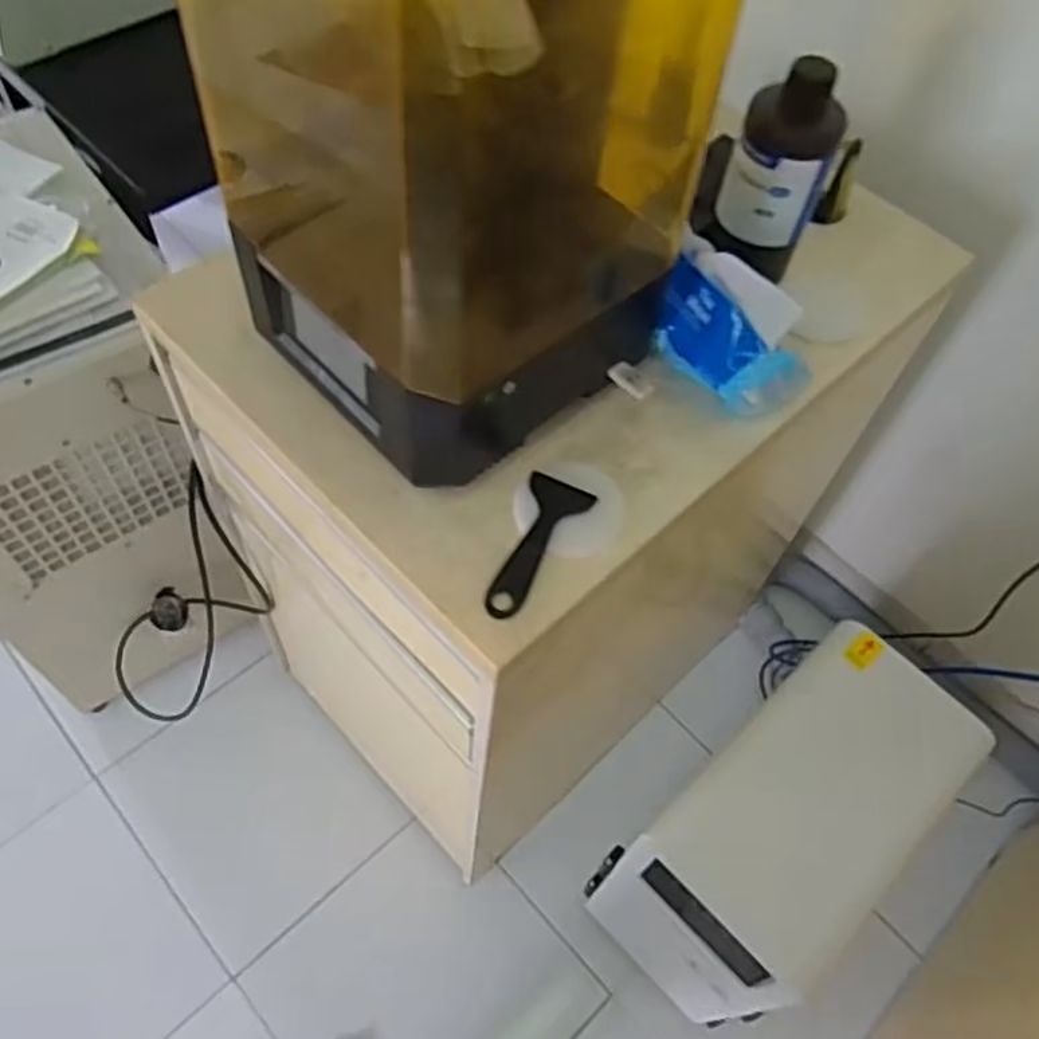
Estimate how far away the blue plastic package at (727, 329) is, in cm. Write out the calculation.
Endpoints: (665, 280), (804, 383)
Real size ≈ 15.1 cm
Size in the image = √((804 - 665)² + (383 - 280)²) = 173 px
Focal length ≈ 870 px
Distance from the camera = focal length · real size / size in the image = 870 · 15.1 / 173 = 75.9 cm
